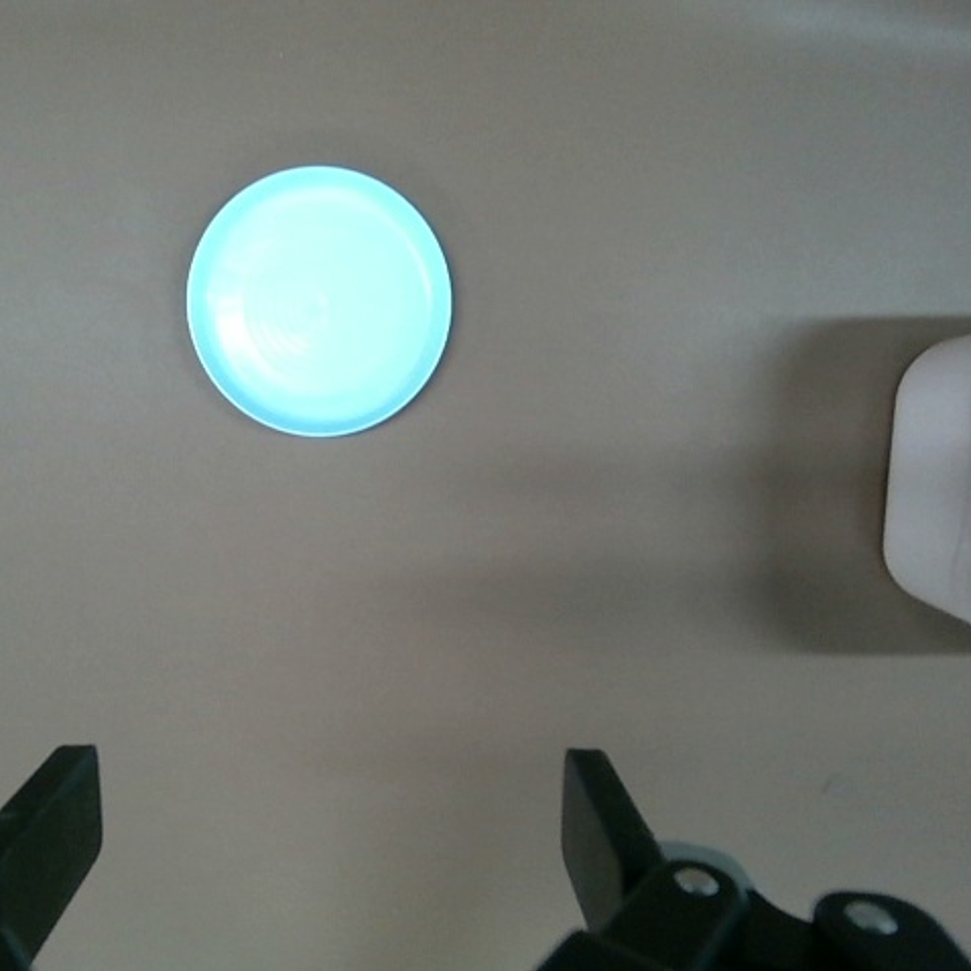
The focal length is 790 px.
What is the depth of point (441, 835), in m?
0.625
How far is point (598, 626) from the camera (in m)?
0.603
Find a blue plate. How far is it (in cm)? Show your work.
Location: (317, 275)
Edges: (318, 167), (318, 435)
Apparent span = 435 - 167 = 268 px
Physical span ~ 18.5 cm
Depth = focal length * physical span / apparent span = 790 * 18.5 / 268 = 54.5 cm
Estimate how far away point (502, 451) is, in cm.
58.4
